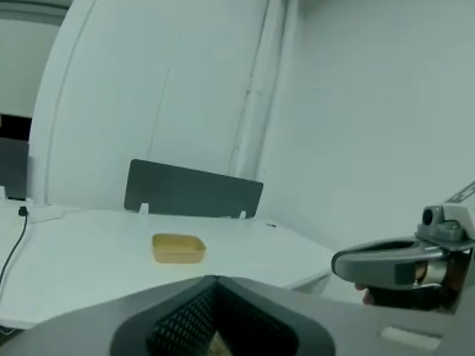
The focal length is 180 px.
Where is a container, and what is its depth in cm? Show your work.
Location: (194, 252)
Opposite edges: (153, 248), (205, 248)
Span in the image = 205 - 153 = 52 px
Physical span: about 17.4 cm
Depth = focal length * physical span / span in the image = 180 * 17.4 / 52 = 60.2 cm
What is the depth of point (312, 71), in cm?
114.5
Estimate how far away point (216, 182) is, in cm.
99.1
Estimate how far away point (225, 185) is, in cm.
102.7
